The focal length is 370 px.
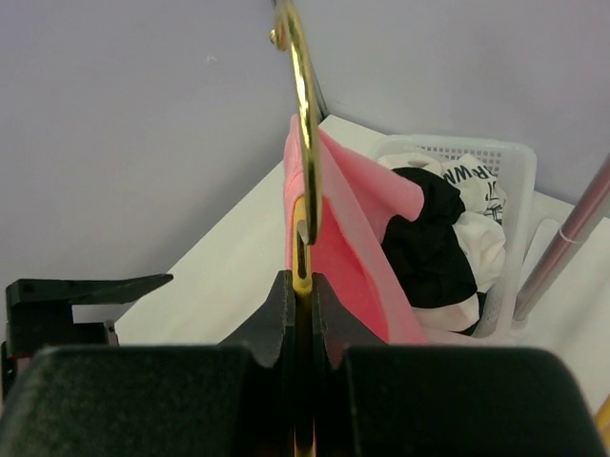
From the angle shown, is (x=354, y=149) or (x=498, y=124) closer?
(x=498, y=124)

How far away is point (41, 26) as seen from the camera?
0.506 metres

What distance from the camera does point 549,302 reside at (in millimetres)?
547

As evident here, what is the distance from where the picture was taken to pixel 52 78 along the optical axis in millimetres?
542

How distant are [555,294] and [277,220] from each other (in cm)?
50.9

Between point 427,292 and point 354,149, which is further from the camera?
point 354,149

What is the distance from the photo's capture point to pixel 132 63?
608 mm

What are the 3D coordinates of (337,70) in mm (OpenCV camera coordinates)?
(62, -345, 793)

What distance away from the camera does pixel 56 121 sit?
571mm

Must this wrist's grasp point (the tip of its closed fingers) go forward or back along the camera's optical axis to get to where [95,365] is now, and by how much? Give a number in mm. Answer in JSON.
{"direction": "back", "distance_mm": 116}

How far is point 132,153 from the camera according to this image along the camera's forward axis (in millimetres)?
678

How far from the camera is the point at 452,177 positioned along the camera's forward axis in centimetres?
56.7

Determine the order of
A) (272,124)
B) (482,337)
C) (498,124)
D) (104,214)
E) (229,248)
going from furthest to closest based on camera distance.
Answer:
(272,124)
(229,248)
(104,214)
(498,124)
(482,337)

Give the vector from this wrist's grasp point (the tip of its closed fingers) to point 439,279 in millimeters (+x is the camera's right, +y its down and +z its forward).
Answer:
(167, 40, 320)

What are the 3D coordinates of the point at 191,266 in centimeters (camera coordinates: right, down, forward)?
(-25.0, 7.1, 79.2)

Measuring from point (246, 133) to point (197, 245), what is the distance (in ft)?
0.891

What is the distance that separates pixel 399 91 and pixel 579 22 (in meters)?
0.319

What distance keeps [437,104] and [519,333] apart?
0.408 metres

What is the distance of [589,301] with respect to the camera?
0.533 metres

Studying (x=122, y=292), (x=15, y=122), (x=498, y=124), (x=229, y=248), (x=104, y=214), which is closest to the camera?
(x=122, y=292)

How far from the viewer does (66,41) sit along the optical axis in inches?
20.97

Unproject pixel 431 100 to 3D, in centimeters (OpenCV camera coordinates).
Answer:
(22.1, -23.9, 67.0)

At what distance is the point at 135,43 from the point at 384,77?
439mm

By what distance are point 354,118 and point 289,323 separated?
854mm

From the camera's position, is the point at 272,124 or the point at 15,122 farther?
the point at 272,124

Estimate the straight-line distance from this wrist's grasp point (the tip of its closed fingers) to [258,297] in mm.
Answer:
566

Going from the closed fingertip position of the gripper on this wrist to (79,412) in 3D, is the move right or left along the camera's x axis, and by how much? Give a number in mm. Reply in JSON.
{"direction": "left", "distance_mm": 17}
